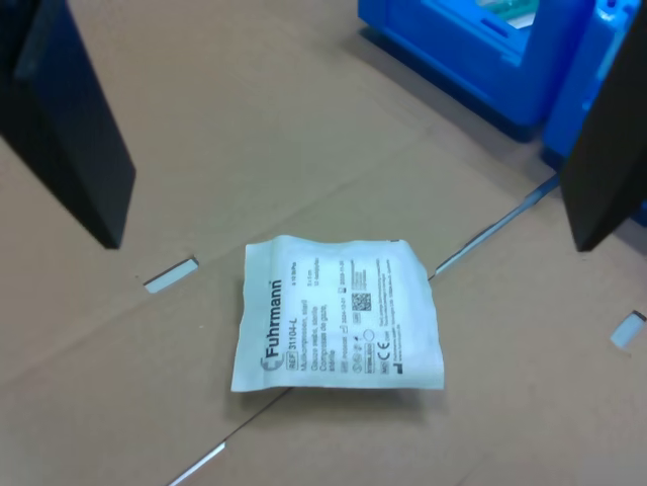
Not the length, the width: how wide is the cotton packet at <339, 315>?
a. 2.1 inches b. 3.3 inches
b. 3.3 inches
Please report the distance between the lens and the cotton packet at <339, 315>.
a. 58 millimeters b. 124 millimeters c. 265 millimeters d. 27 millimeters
c. 265 millimeters
